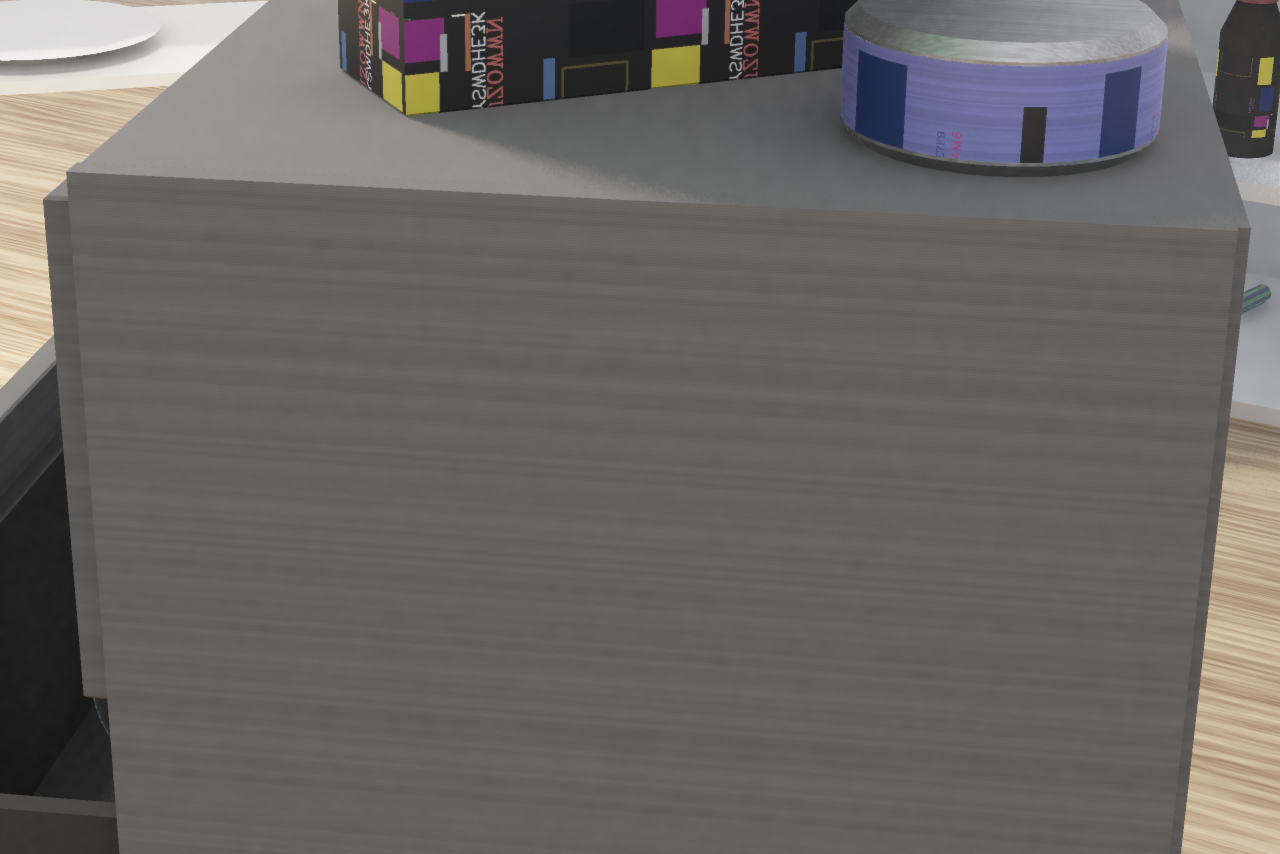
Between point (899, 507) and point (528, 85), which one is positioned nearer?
point (899, 507)

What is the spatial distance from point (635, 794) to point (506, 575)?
7.3 centimetres

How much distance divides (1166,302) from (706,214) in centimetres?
11.4

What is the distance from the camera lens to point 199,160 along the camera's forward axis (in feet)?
2.12

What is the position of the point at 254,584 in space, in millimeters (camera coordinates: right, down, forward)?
(-103, 42, 672)

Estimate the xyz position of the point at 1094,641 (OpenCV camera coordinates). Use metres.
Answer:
(0.117, 0.055, 0.647)

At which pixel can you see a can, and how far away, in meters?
[1004,83], 0.628 meters

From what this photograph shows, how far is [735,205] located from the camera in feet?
2.02

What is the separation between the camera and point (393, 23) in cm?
68.3

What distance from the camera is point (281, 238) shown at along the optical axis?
0.63 m

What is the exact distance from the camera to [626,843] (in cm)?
68.9

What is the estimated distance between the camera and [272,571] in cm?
67.0

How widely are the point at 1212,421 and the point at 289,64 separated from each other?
11.43 inches

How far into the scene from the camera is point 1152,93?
64.9 centimetres

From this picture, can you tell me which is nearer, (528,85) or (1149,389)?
(1149,389)

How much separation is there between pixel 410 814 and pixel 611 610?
87mm

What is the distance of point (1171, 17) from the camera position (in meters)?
0.81
